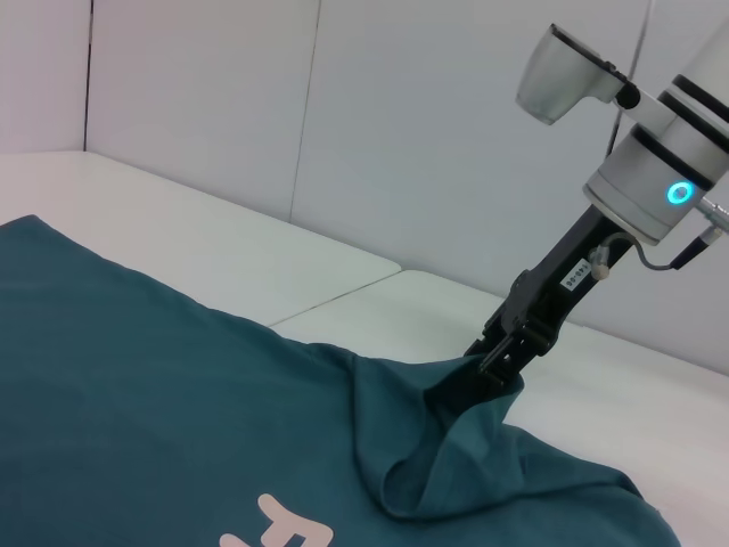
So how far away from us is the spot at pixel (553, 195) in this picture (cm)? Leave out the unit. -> 77.6
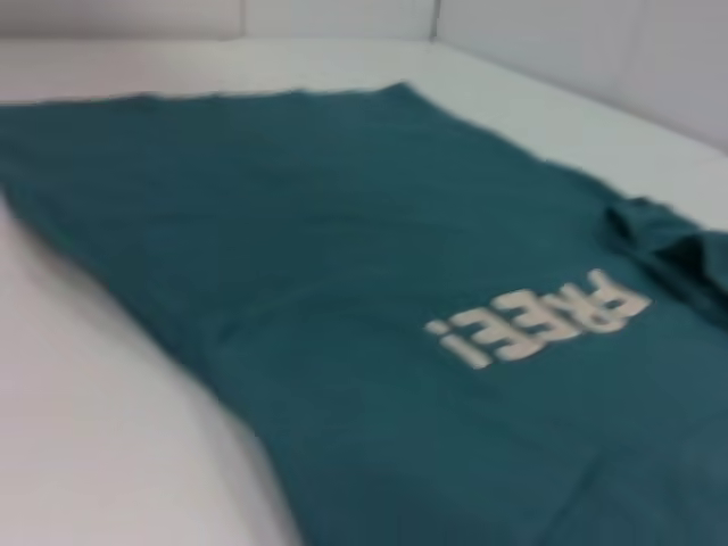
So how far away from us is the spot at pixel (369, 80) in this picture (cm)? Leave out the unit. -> 96.2
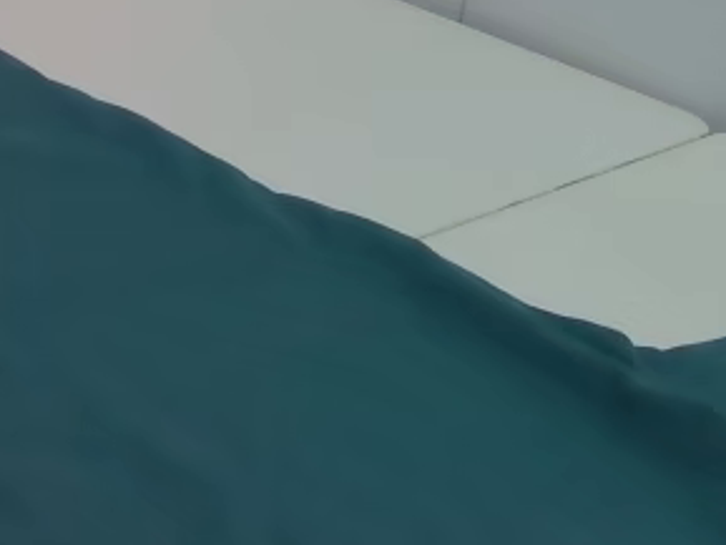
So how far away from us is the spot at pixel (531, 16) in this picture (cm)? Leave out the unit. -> 92.0
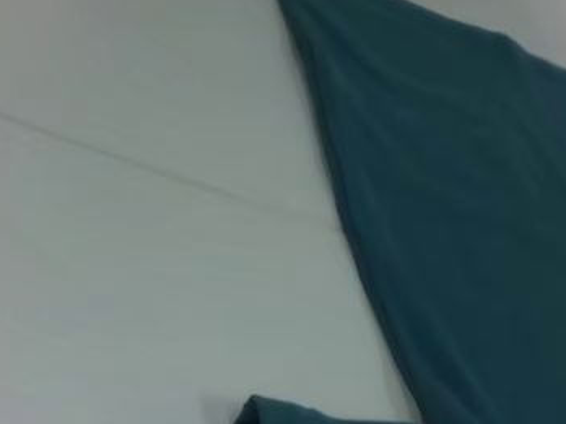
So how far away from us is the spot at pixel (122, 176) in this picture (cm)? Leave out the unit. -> 35.9
